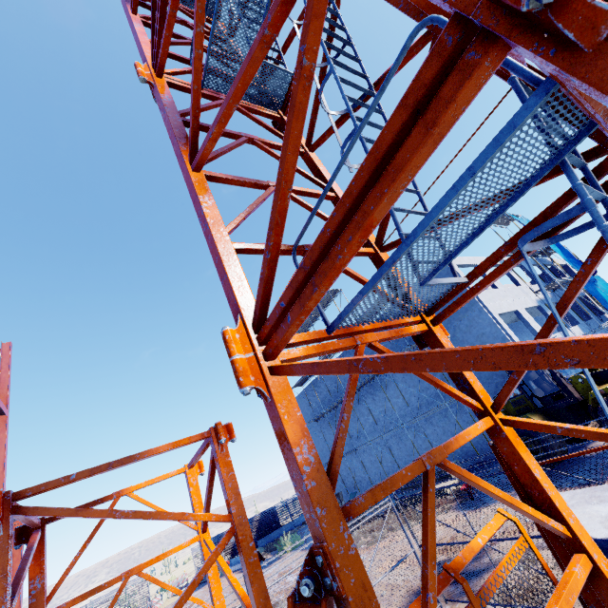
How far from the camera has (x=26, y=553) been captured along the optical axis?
4.08m

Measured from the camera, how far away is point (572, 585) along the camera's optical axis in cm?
242

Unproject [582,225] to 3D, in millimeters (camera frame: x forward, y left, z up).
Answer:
(2475, -2270, 638)

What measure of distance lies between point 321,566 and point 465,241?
2.53 m

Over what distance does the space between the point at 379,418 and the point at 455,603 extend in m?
18.7

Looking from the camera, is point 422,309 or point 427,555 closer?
point 427,555

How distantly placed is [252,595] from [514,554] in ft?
10.2

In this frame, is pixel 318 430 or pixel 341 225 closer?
pixel 341 225

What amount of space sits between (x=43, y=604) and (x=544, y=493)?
664cm

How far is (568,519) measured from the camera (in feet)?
9.11

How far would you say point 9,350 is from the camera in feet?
52.2

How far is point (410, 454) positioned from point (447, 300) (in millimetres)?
23701

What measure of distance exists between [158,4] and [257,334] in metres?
4.98

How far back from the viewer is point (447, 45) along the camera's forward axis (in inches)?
42.1

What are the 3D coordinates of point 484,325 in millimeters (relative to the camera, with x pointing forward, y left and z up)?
(18156, -10809, -1277)

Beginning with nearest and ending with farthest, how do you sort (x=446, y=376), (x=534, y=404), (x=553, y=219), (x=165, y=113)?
(x=553, y=219) < (x=165, y=113) < (x=534, y=404) < (x=446, y=376)

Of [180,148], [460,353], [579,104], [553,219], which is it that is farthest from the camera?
[180,148]

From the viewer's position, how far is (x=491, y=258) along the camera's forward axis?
10.3ft

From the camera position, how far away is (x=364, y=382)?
2373 cm

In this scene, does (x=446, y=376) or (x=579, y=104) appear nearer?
(x=579, y=104)

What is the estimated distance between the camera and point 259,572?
3738mm

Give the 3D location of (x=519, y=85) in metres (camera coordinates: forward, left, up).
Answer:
(2.18, -1.54, 1.56)

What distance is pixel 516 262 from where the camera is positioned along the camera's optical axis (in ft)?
9.72
